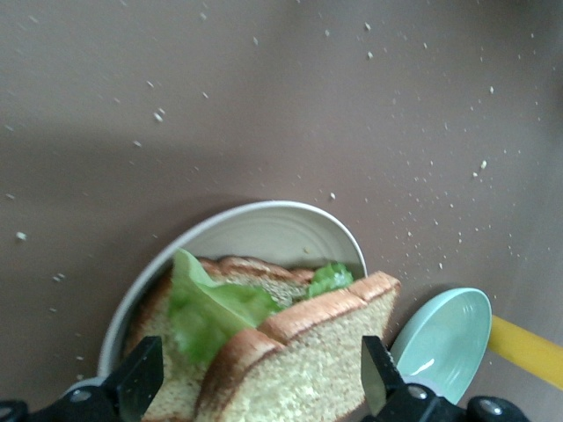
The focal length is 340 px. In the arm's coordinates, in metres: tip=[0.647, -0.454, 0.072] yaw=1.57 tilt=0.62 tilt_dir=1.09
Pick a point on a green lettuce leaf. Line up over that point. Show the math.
Green lettuce leaf: pixel (208, 308)
Where the gripper would land: (228, 303)
Offset right in the image ~ -0.011 m
Offset up in the image ~ -0.002 m
Image right, in the arm's axes = (cos(yaw), sin(yaw)) = (cos(1.57), sin(1.57)) = (0.001, 1.000)
Image up, in the arm's axes = (-sin(yaw), cos(yaw)) = (-1.000, 0.001)
Move = offset right * image right + offset up * image up = -0.011 * (0.001, 1.000) + (-0.002) * (-1.000, 0.001) = (0.002, -0.011) m
Target = tip + move = (0.647, -0.454) + (0.002, -0.011) = (0.649, -0.465) m
Distance to move = sqrt(0.002**2 + (-0.011)**2) = 0.011 m
Lined up before the move (within 0.02 m)? 0.011 < 0.02, so yes
